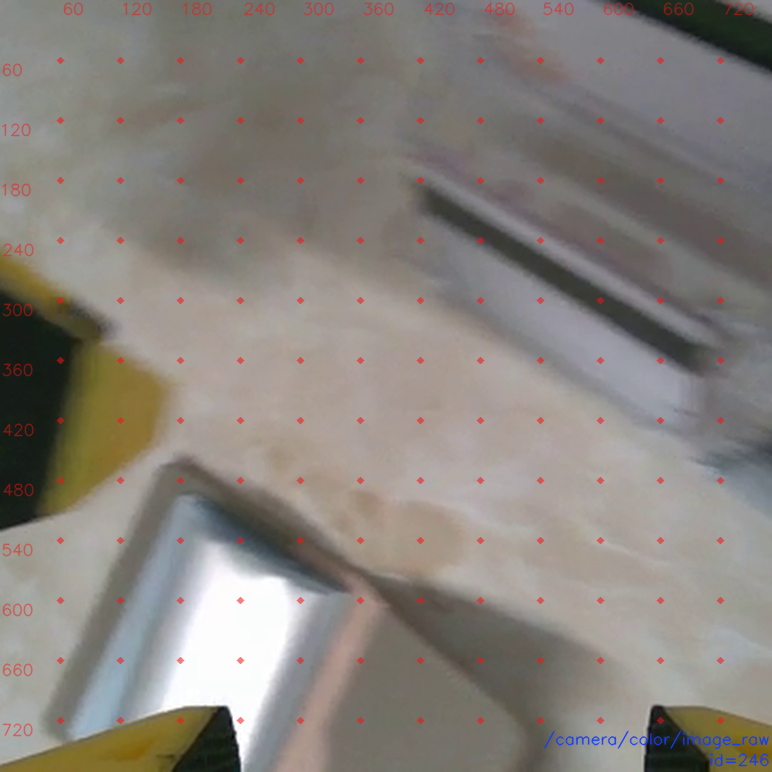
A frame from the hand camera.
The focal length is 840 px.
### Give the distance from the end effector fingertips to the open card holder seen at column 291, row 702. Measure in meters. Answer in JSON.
{"value_m": 0.181}

